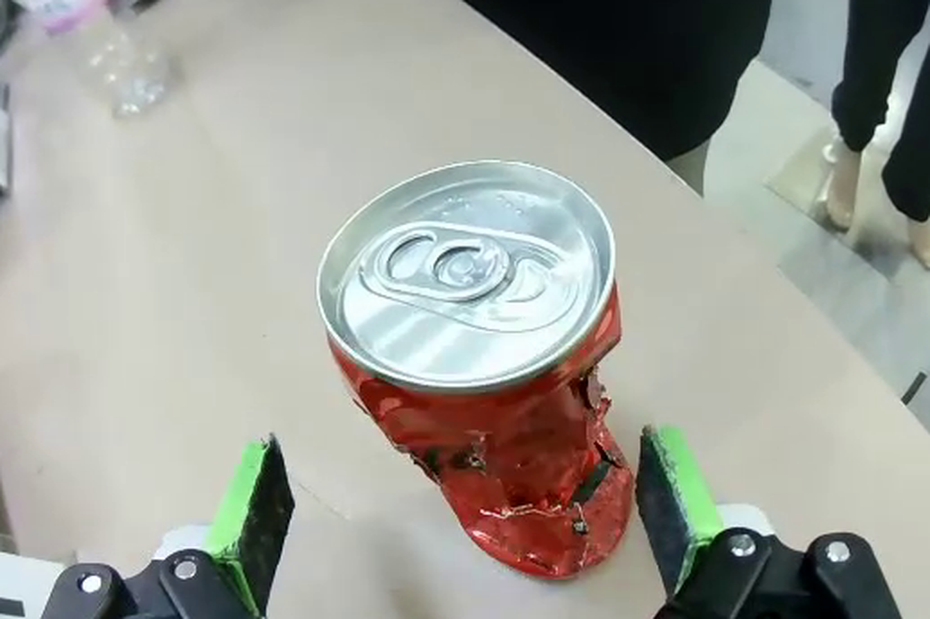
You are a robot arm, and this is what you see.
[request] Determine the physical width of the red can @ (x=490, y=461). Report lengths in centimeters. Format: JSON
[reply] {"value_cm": 4.3}
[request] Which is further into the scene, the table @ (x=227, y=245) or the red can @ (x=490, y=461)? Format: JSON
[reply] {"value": "table"}
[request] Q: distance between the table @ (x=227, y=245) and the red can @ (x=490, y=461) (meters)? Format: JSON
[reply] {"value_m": 0.214}
